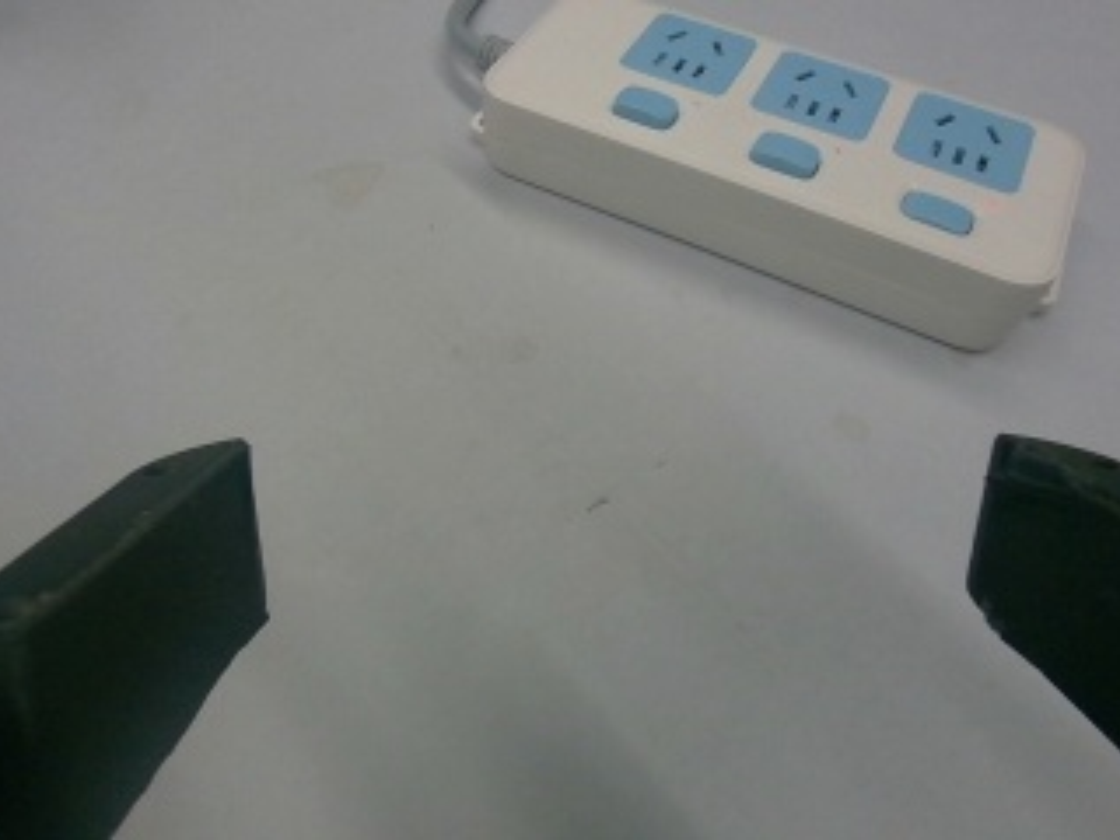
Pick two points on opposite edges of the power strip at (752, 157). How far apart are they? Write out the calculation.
Physical size ≈ 16.2 cm
Edge pixels: (488, 76), (1060, 252)
Apparent size = √((1060 − 488)² + (252 − 76)²) = 598 px
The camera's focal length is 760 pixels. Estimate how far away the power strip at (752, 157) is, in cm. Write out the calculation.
Distance from the camera = focal length × physical size ÷ apparent size = 760 × 16.2 ÷ 598 = 20.6 cm
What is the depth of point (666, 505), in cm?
18.3
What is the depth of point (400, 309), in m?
0.21
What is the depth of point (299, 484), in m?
0.18
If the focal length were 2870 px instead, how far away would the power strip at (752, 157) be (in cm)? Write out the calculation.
Distance from the camera = focal length × physical size ÷ apparent size = 2870 × 16.2 ÷ 598 = 77.7 cm
